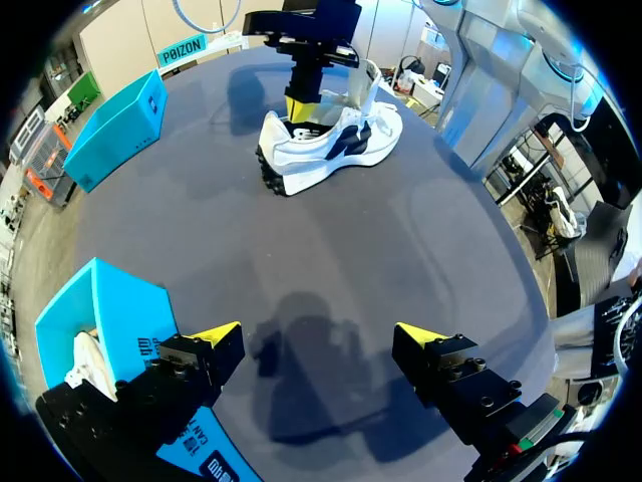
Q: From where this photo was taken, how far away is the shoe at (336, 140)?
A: approximately 26.9 centimeters
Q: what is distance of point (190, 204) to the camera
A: approximately 30.7 centimeters
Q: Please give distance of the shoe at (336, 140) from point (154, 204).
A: approximately 34.2 centimeters
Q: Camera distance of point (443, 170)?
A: approximately 36.5 centimeters
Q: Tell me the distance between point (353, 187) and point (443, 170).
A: approximately 21.4 centimeters
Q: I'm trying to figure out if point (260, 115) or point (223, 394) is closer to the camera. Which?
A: point (223, 394)
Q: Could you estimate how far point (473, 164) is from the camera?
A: approximately 64.3 centimeters
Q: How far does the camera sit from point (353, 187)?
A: approximately 33.1 centimeters
